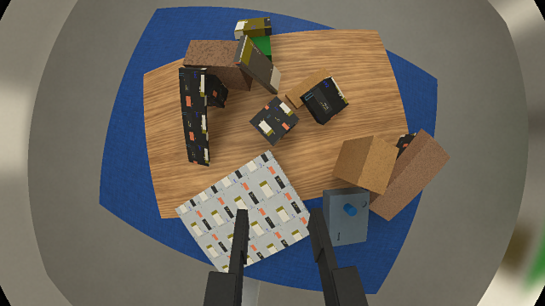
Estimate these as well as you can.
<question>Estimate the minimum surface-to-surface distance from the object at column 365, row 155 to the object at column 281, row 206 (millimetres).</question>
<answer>86</answer>
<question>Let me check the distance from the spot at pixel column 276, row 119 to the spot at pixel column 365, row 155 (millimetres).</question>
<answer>168</answer>
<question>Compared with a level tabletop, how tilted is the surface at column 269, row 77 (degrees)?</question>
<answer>68</answer>
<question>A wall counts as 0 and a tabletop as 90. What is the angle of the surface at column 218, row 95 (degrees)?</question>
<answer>0</answer>
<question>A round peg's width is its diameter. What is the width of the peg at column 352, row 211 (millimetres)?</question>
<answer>18</answer>
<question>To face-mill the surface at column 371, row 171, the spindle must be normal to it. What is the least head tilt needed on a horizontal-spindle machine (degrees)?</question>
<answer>90</answer>
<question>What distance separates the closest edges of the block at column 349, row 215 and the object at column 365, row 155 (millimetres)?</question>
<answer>11</answer>
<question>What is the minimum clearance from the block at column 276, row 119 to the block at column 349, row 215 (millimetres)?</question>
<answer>146</answer>
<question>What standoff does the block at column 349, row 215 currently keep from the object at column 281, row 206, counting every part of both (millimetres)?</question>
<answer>18</answer>
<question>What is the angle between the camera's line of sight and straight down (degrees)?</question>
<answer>2</answer>
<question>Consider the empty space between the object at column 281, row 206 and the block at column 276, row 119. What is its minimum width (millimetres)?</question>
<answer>10</answer>
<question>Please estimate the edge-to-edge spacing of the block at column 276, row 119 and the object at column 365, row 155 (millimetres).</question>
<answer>113</answer>
